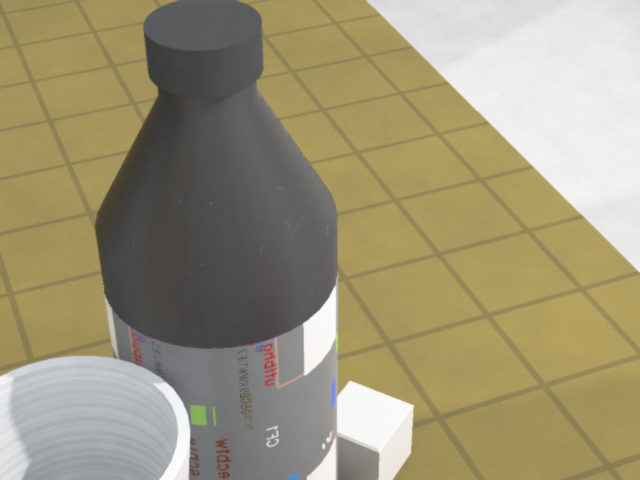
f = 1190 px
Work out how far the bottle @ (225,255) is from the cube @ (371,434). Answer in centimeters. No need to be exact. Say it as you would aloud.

Fourteen centimetres.

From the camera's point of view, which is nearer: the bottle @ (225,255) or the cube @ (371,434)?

The bottle.

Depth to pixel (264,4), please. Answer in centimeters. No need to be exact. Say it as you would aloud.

Seventy-six centimetres.

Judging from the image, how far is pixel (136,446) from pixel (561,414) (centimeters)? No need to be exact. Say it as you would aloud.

Nineteen centimetres.

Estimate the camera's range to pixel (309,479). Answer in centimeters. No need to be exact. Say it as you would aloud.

Thirty-seven centimetres.

